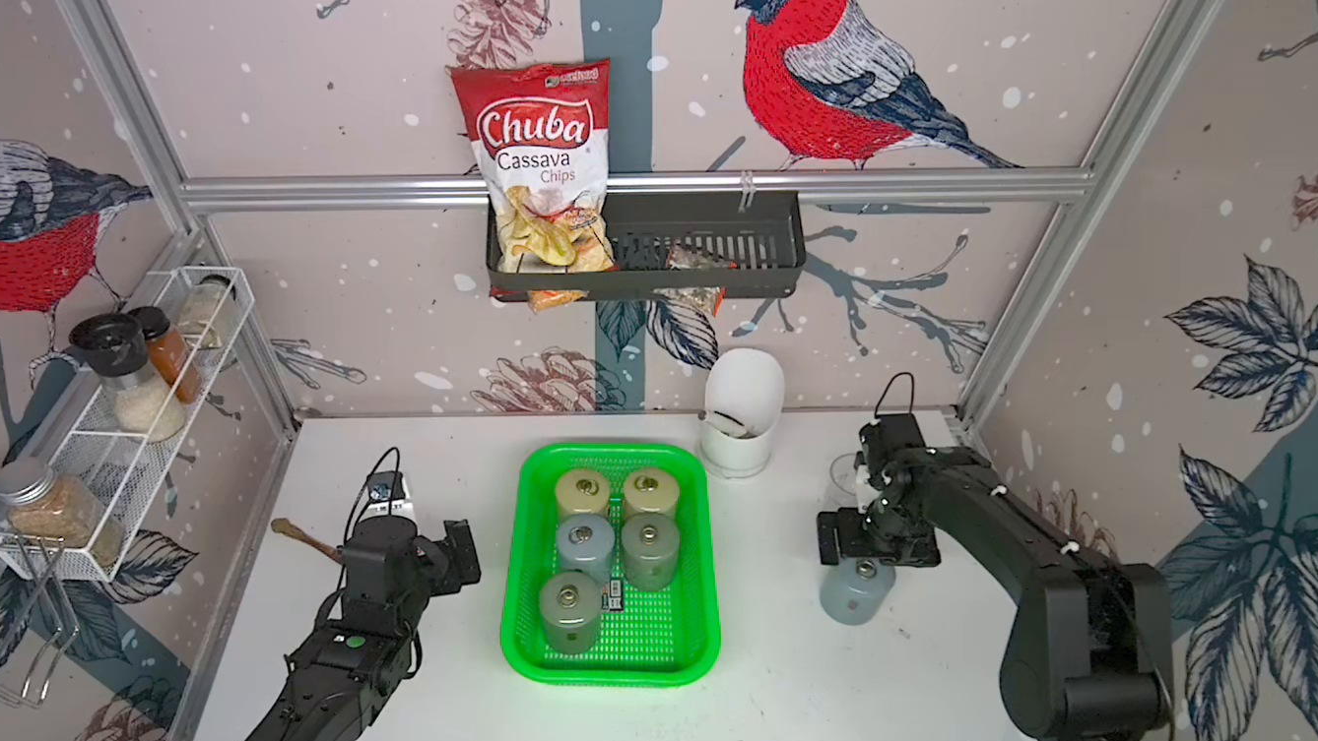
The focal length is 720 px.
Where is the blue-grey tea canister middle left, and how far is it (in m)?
(584, 542), 0.951 m
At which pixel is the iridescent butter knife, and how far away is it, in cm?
(278, 524), 108.2 cm
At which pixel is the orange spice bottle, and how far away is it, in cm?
(169, 354), 76.5 cm
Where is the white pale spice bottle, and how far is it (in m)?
(205, 304), 0.873 m
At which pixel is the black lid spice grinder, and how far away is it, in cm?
(140, 401), 74.7 cm
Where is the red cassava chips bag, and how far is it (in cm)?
(549, 183), 85.4 cm
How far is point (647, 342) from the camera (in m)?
1.185
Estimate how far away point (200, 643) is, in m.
1.010
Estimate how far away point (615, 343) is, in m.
1.188
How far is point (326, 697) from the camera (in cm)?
54.4
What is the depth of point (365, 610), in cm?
63.8
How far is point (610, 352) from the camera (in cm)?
120.4
